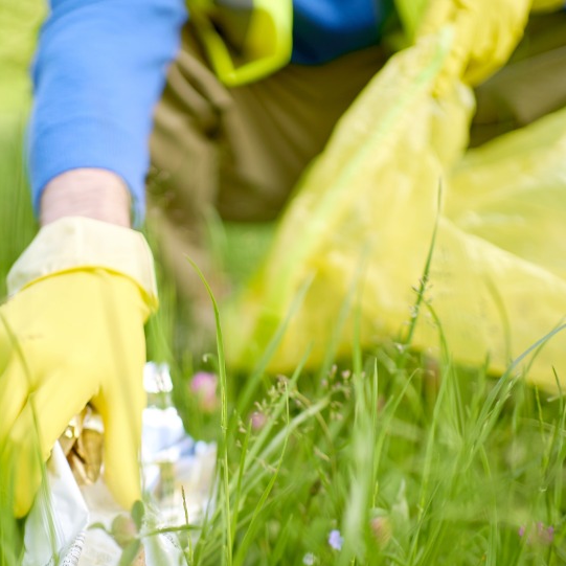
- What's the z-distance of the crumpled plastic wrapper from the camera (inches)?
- 24.2 in
